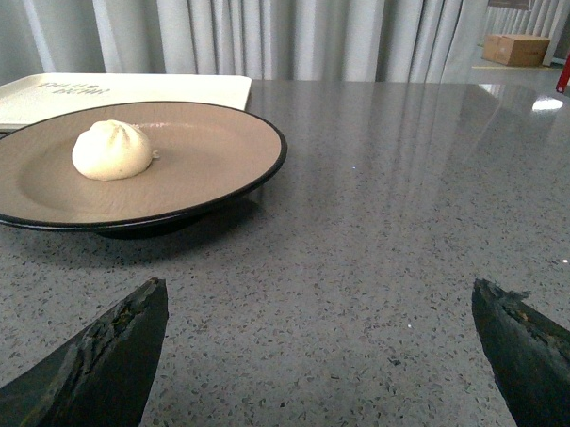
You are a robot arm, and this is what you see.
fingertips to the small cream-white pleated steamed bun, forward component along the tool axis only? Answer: Approximately 17.9 centimetres
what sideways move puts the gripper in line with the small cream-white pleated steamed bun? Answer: Left by 13.1 centimetres
